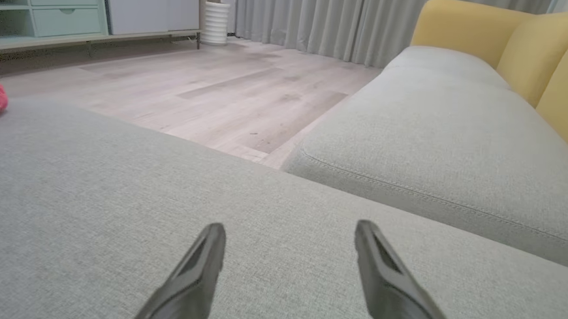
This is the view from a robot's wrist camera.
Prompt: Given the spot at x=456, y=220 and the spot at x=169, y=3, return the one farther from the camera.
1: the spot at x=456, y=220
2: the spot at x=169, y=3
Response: 2

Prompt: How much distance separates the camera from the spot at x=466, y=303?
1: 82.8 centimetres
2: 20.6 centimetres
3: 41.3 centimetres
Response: 2

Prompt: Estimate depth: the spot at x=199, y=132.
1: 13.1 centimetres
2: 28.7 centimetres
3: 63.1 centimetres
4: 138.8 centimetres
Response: 4

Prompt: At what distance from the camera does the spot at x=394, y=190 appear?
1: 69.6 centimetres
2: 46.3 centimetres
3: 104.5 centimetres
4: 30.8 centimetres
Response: 2

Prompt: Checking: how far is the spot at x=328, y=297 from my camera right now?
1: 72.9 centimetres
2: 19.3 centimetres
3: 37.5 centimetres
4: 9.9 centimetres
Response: 2

